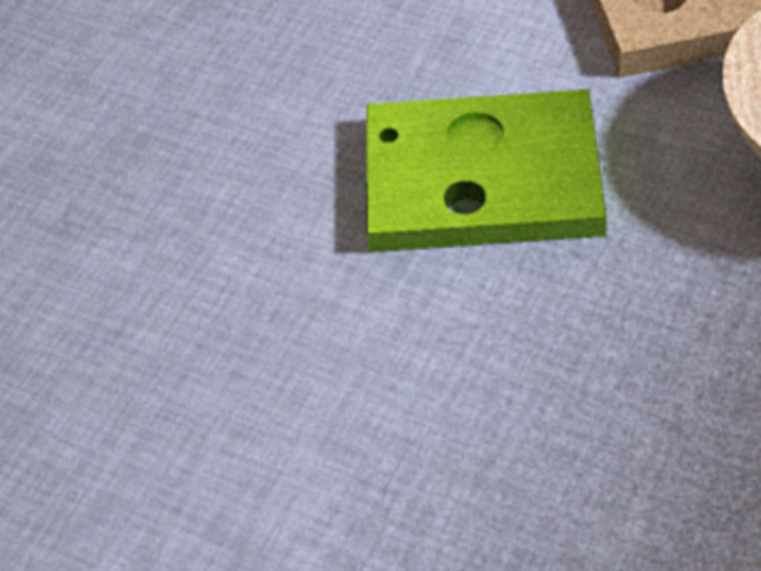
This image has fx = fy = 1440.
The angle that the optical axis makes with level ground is 55 deg.
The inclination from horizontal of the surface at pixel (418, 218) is 0 deg.
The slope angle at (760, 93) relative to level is 55 deg.
